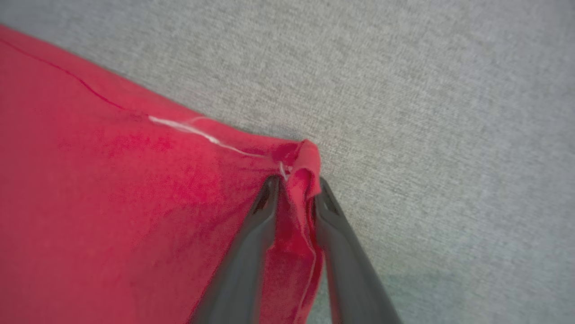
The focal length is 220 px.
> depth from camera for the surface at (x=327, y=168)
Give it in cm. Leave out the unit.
9.4
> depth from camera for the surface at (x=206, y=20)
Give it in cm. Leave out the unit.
9.1
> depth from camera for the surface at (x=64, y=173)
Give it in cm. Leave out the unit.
8.8
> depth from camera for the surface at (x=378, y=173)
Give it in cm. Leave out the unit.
9.5
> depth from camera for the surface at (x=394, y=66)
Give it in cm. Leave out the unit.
9.5
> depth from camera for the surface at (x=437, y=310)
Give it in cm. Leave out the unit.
9.9
